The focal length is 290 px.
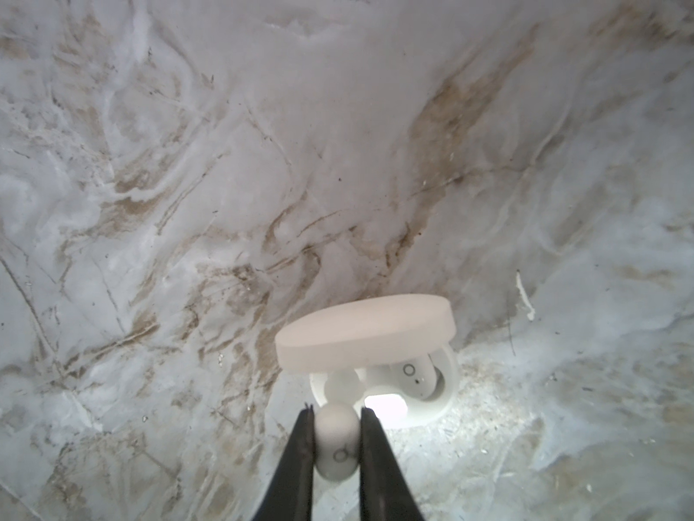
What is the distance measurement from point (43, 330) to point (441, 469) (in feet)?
0.785

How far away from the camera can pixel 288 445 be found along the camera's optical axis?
76 millimetres

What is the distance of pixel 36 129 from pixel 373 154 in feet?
0.639

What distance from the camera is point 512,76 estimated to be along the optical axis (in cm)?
11.2

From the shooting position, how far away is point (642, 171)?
0.353ft

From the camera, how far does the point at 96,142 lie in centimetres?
15.3

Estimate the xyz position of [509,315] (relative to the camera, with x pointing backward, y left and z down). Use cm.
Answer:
(-12.1, -6.6, 2.1)

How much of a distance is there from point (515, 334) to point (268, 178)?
124 millimetres

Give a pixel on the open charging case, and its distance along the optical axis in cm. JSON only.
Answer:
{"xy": [364, 331], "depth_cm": 8.1}

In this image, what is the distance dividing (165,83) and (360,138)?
10.3 centimetres

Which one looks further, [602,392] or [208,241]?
[208,241]

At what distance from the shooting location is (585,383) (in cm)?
11.8

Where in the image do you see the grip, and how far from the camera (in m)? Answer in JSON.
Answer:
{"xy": [296, 473], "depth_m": 0.067}

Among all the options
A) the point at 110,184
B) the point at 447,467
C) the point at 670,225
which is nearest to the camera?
the point at 670,225

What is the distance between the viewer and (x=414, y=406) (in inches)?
4.46

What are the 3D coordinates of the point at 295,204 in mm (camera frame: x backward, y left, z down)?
(-134, 24, -24)

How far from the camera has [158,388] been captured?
0.528 ft

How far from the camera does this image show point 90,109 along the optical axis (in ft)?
0.497

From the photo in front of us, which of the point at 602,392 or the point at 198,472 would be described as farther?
the point at 198,472
